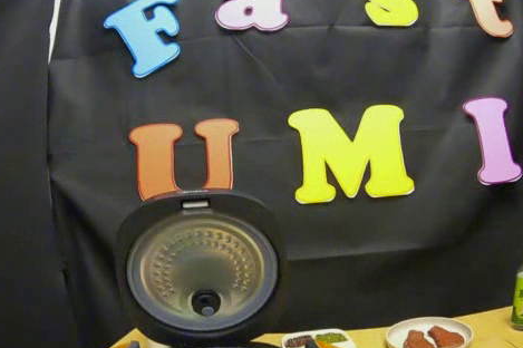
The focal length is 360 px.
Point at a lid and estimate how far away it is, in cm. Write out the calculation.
Location: (200, 266)
Opposite edges: (116, 271), (283, 264)
Span in pixels = √((283 − 116)² + (271 − 264)²) = 167 px
Actual span ≈ 20.9 cm
Distance from the camera = focal length × actual span / span in pixels = 360 × 20.9 / 167 = 45.1 cm
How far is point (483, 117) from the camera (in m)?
0.822
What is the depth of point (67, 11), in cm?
101.0
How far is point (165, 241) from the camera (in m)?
0.416
